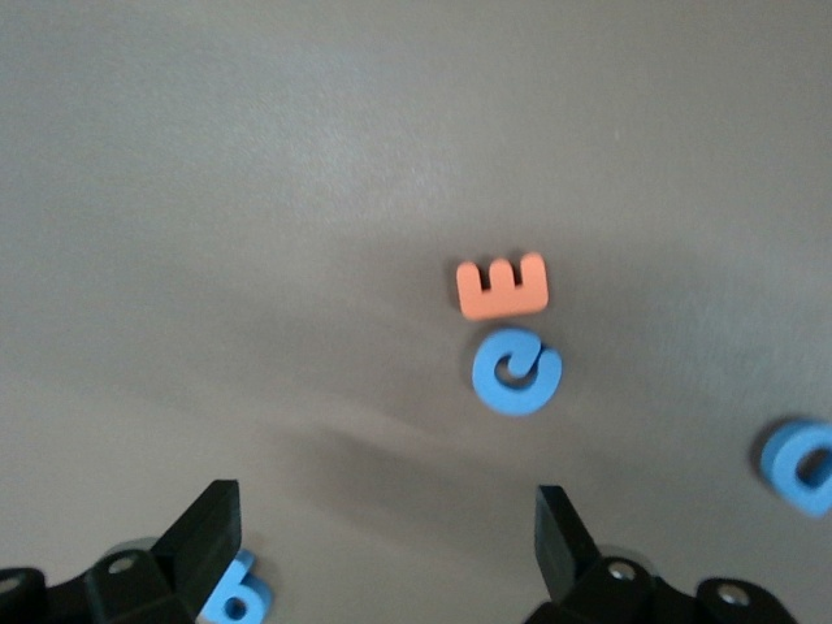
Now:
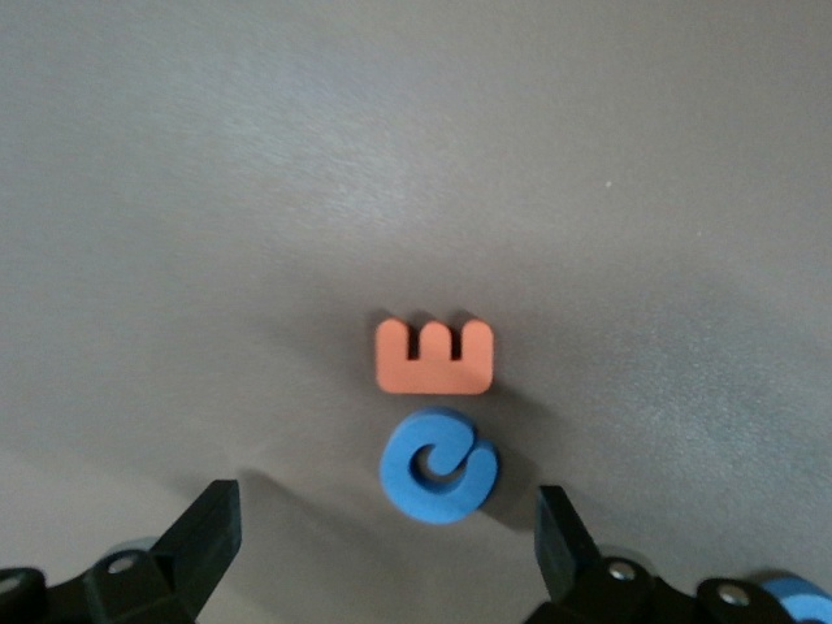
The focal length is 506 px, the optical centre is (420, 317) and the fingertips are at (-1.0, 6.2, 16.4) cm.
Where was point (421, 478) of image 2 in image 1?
[504, 381]
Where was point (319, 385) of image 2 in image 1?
[415, 321]
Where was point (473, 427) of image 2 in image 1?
[539, 337]
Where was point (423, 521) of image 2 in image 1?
[509, 415]
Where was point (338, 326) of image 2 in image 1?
[422, 275]
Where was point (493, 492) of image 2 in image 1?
[560, 386]
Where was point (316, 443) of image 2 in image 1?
[419, 365]
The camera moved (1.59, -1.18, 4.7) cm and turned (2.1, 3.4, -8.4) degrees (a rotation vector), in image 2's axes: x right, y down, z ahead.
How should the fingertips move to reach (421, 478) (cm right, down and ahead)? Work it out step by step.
In image 1: (504, 381)
Lens distortion: small
Corrected for the turn = (504, 381) rotated by (-2.1, -3.4, 8.4) degrees = (462, 409)
Disparity in y = 409 - 478 = -69 px
Pixels from centre = 409 - 317 = 92 px
Depth = (focal length * move down - pixels from centre * move ahead) / disparity = (506 * (-1.18) - 92 * 4.7) / (-69) = (-597.08 - 432.4) / (-69) = -1029.48 / (-69) = 14.9 cm
Right of the camera = (x - centre x) * depth / focal length = (421 - 420) * 14.9 / 506 = 0.0 cm
Down from the camera = (y - centre y) * depth / focal length = (478 - 317) * 14.9 / 506 = 4.7 cm
From the fingertips = (right, down, depth) - fingertips = (0.0, 4.7, 14.9) - (-1.0, 6.2, 16.4) = (1.0, -1.5, -1.5) cm
Between the fingers? maybe
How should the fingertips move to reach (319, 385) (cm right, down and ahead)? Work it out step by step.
In image 1: (415, 321)
Lens distortion: small
Corrected for the turn = (415, 321) rotated by (-2.1, -3.4, 8.4) degrees = (383, 337)
Disparity in x = 383 - 319 = 64 px
Pixels from centre = 383 - 420 = -37 px
Depth = (focal length * move right - pixels from centre * move ahead) / disparity = (506 * 1.59 - (-37) * 4.7) / 64 = (804.54 - (-173.9)) / 64 = 978.44 / 64 = 15.3 cm
Right of the camera = (x - centre x) * depth / focal length = (319 - 420) * 15.3 / 506 = -3.1 cm
Down from the camera = (y - centre y) * depth / focal length = (385 - 317) * 15.3 / 506 = 2.1 cm
From the fingertips = (right, down, depth) - fingertips = (-3.1, 2.1, 15.3) - (-1.0, 6.2, 16.4) = (-2.1, -4.1, -1.1) cm
Between the fingers? no
